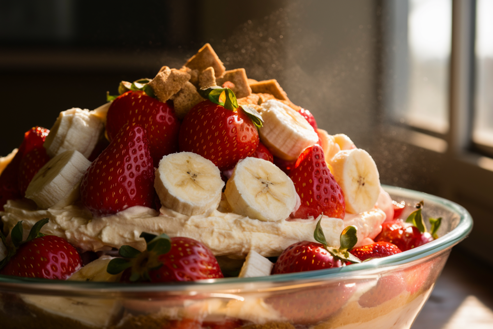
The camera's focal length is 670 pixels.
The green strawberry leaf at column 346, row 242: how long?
It measures roughly 2.5 cm.
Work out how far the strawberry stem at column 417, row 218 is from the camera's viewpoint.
Its depth is about 36.5 cm.
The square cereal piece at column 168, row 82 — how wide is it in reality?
Probably around 1.4 cm.
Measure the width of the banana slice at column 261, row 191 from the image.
That'd be about 3.3 cm.
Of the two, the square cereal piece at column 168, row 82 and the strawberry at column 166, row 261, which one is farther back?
The square cereal piece is further away.
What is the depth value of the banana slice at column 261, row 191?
The banana slice at column 261, row 191 sits about 31.1 cm away.
